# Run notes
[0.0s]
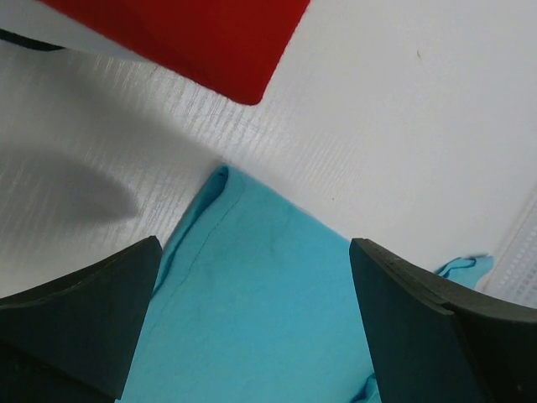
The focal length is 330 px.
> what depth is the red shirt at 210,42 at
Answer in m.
0.071 m
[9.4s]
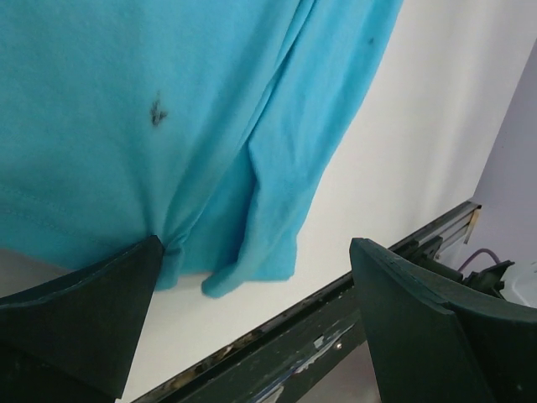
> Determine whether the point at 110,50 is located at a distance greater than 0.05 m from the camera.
yes
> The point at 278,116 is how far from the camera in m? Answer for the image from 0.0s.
0.180 m
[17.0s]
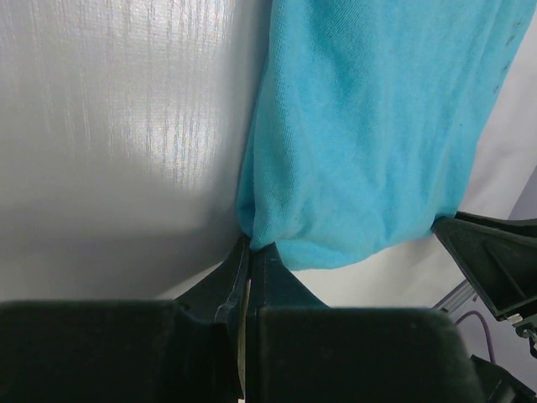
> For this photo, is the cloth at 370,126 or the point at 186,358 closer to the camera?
the point at 186,358
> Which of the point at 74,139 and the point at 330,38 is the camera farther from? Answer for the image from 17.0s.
the point at 330,38
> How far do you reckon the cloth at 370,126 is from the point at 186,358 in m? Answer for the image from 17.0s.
0.136 m
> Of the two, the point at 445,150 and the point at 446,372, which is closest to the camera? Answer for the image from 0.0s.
the point at 446,372
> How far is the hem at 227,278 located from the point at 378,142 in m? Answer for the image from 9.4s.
0.170 m
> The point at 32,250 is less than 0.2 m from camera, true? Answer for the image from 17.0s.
yes
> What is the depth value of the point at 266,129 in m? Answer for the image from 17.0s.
0.119 m
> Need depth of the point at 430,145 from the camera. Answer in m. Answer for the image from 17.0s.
0.204 m
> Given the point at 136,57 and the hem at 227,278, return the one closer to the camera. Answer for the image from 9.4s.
the point at 136,57
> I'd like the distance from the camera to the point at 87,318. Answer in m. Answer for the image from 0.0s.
0.088 m
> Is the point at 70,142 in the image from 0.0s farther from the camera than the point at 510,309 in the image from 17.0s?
no
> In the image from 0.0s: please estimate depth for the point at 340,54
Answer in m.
0.185 m
